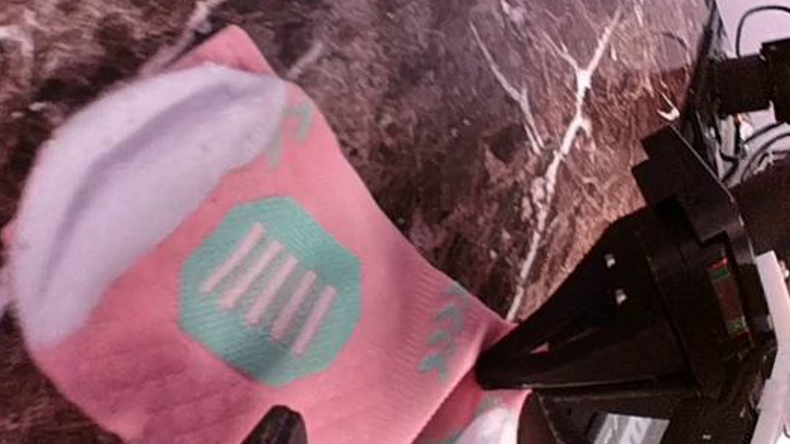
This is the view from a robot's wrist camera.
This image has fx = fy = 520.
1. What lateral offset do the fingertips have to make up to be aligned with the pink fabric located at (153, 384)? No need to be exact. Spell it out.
left six centimetres
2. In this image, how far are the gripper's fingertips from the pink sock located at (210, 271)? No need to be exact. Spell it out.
six centimetres
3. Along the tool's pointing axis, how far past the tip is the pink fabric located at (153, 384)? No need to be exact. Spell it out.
one centimetre
